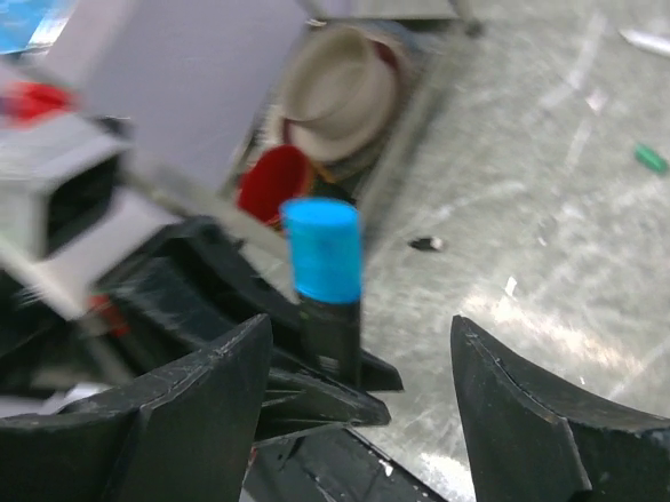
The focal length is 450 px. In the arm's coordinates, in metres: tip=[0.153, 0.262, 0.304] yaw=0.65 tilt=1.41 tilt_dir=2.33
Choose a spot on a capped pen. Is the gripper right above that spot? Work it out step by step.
Capped pen: pixel (325, 265)
Going straight down, the gripper lands at: (579, 439)
Gap right in the picture ≈ -0.006 m
Gap up in the picture ≈ 0.021 m
Picture right, in the arm's axes = (cos(yaw), sin(yaw)) = (cos(0.65), sin(0.65)) = (0.796, 0.605)
Picture up, in the arm's axes = (-sin(yaw), cos(yaw)) = (-0.605, 0.796)
Move = gap right × picture right + gap up × picture up = -0.006 × (0.796, 0.605) + 0.021 × (-0.605, 0.796) = (-0.017, 0.013) m
Target = tip + move = (0.153, 0.262) + (-0.017, 0.013) = (0.136, 0.275) m
Distance to move = √((-0.017)² + 0.013²) = 0.021 m
Lined up (within 0.02 m)? 0.021 ≥ 0.02, so no
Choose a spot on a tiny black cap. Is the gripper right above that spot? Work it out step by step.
Tiny black cap: pixel (428, 242)
Going straight down, the gripper lands at: (579, 439)
Gap right in the picture ≈ -0.115 m
Gap up in the picture ≈ 0.218 m
Picture right, in the arm's axes = (cos(yaw), sin(yaw)) = (cos(0.65), sin(0.65)) = (0.796, 0.605)
Picture up, in the arm's axes = (-sin(yaw), cos(yaw)) = (-0.605, 0.796)
Move = gap right × picture right + gap up × picture up = -0.115 × (0.796, 0.605) + 0.218 × (-0.605, 0.796) = (-0.223, 0.104) m
Target = tip + move = (0.153, 0.262) + (-0.223, 0.104) = (-0.070, 0.366) m
Distance to move = √((-0.223)² + 0.104²) = 0.246 m
Lined up (within 0.02 m)? 0.246 ≥ 0.02, so no
